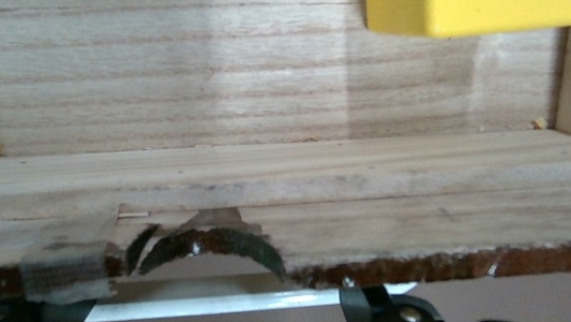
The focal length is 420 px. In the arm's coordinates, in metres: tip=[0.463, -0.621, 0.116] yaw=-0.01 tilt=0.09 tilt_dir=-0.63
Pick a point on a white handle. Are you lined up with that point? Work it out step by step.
White handle: at (218, 301)
Spot straight below the gripper: (217, 268)
Offset right in the picture ≈ 0.000 m
Offset up in the picture ≈ -0.009 m
Picture right, in the arm's axes = (cos(yaw), sin(yaw)) = (cos(-0.01), sin(-0.01)) = (1.000, -0.010)
Picture up, in the arm's axes = (-sin(yaw), cos(yaw)) = (0.010, 1.000)
Move = offset right · picture right + offset up · picture up = 0.000 · (1.000, -0.010) + (-0.009) · (0.010, 1.000) = (0.000, -0.009) m
New position = tip + move = (0.463, -0.621) + (0.000, -0.009) = (0.463, -0.630) m
Distance to move = √(0.000² + (-0.009)²) = 0.009 m
Lined up (within 0.02 m)? 0.009 < 0.02, so yes
